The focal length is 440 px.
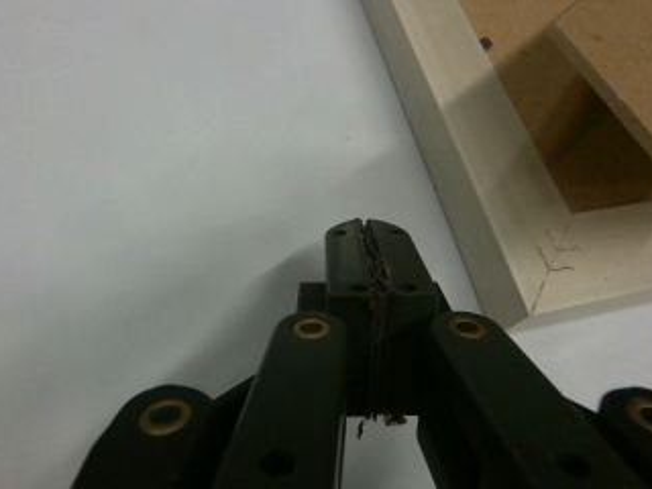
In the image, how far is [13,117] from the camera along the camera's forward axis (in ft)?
0.44

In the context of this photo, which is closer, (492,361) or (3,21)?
(492,361)

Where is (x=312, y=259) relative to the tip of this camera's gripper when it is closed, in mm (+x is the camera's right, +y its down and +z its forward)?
(-13, 2, 11)

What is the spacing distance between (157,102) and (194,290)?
66mm

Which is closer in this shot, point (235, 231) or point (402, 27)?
point (235, 231)

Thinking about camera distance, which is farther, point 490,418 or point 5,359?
point 5,359

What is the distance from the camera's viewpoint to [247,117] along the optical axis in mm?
142

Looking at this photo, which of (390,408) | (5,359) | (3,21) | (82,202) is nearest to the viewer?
(390,408)

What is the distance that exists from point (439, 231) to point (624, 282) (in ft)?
0.18

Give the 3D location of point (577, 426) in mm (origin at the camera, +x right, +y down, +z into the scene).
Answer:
(30, 22, 53)

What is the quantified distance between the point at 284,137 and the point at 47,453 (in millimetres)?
103

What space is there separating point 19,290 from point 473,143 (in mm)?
137

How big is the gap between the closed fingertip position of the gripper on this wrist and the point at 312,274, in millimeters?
16

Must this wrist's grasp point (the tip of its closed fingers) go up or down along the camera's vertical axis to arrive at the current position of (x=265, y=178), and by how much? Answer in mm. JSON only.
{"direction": "up", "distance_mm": 22}

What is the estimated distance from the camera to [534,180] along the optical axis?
140mm

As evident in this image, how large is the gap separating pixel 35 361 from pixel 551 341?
0.13 metres

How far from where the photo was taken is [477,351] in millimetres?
68

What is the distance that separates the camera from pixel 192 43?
0.15m

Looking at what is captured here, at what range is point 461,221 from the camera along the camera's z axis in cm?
13.3

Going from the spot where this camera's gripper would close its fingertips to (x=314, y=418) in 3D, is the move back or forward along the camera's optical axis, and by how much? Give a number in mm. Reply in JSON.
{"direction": "back", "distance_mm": 57}

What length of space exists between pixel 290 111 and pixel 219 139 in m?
0.03

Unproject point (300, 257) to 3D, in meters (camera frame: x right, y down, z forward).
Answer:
(-0.007, 0.004, 0.122)

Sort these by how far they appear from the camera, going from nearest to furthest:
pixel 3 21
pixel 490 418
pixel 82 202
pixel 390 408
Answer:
1. pixel 490 418
2. pixel 390 408
3. pixel 82 202
4. pixel 3 21

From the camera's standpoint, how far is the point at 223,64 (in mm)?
151

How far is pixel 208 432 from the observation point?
58mm

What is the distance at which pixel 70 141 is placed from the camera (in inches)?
5.17

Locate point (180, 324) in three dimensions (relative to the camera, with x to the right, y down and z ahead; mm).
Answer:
(-36, 20, 110)
